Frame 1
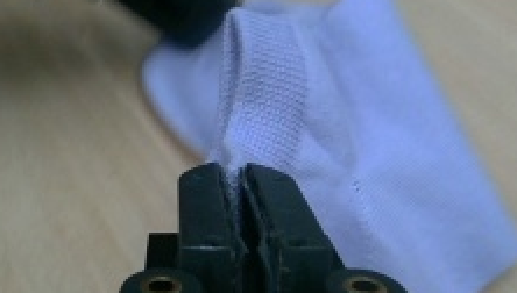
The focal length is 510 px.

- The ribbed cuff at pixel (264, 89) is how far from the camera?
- 107 millimetres
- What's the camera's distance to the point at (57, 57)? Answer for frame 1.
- 174 millimetres
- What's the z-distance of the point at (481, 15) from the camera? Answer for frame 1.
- 189 millimetres
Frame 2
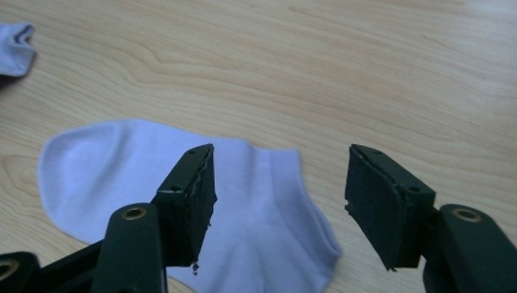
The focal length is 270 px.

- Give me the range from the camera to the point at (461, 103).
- 175 millimetres
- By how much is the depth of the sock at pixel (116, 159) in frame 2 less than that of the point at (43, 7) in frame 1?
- 26 millimetres
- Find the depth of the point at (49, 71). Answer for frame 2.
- 220 millimetres
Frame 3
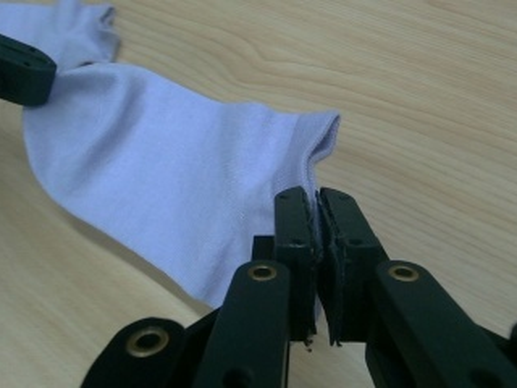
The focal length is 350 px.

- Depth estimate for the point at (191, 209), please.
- 163 millimetres
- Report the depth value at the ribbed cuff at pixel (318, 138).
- 119 millimetres
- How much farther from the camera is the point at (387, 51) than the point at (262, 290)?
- 160 millimetres
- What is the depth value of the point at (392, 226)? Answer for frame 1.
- 108 millimetres
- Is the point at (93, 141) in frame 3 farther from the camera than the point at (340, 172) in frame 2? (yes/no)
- Yes
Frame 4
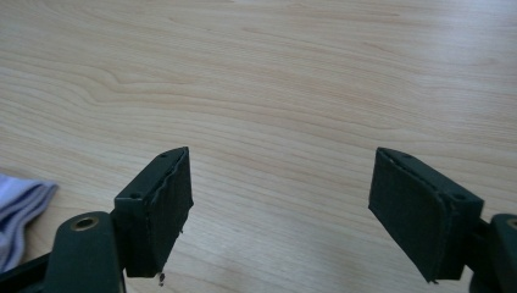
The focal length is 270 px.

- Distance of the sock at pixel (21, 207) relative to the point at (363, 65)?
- 250 millimetres
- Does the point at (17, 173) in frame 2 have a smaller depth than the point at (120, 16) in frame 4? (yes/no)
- Yes
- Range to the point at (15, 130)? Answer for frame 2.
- 189 millimetres
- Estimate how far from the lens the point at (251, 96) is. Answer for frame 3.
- 224 millimetres
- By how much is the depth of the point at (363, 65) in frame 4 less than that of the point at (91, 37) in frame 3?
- 61 millimetres
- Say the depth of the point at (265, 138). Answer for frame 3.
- 149 millimetres
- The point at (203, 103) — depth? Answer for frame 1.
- 155 millimetres
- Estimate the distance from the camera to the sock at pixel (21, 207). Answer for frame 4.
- 152 millimetres
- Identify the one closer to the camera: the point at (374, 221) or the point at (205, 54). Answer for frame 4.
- The point at (374, 221)
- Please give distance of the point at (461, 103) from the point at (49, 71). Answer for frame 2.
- 315 millimetres
